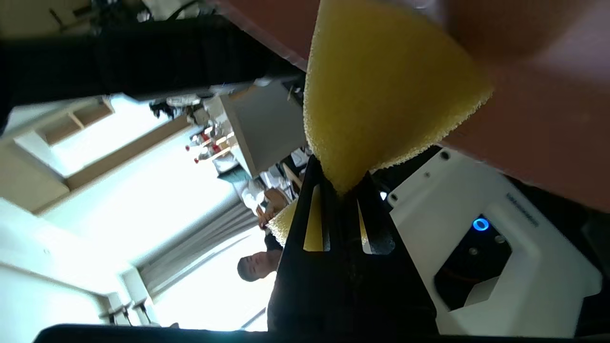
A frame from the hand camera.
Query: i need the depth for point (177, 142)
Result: 356.1 cm
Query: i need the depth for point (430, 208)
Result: 24.1 cm
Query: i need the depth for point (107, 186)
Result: 334.9 cm
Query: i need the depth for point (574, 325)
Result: 23.4 cm
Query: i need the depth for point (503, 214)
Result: 28.5 cm
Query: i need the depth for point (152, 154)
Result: 345.4 cm
